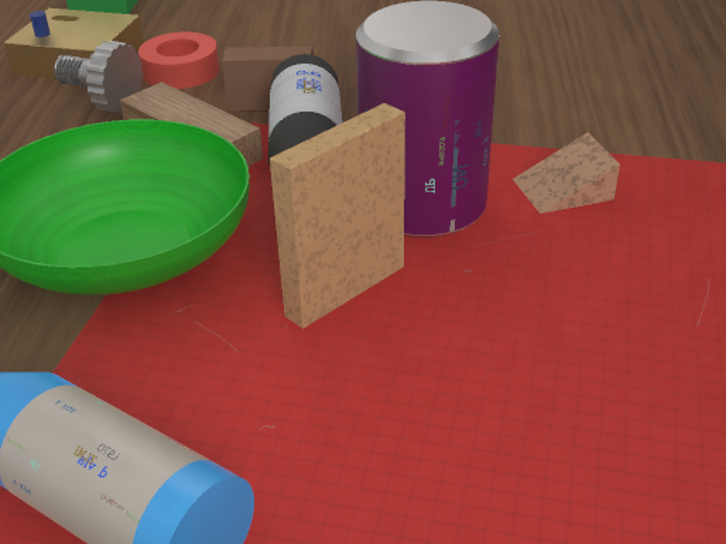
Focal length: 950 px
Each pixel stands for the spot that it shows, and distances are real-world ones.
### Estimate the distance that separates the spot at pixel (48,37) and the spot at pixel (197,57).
11.8cm.

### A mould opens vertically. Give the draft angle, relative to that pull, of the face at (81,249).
90 deg.

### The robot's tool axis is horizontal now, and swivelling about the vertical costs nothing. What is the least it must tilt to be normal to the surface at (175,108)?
90 deg.

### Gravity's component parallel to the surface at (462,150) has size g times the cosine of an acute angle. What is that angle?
0 deg.

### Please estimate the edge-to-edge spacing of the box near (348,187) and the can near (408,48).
1.9cm.

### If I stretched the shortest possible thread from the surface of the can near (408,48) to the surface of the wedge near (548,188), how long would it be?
2.5cm.

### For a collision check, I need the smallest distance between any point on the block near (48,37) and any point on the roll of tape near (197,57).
1.9cm.

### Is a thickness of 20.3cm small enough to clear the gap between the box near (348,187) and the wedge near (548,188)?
No.

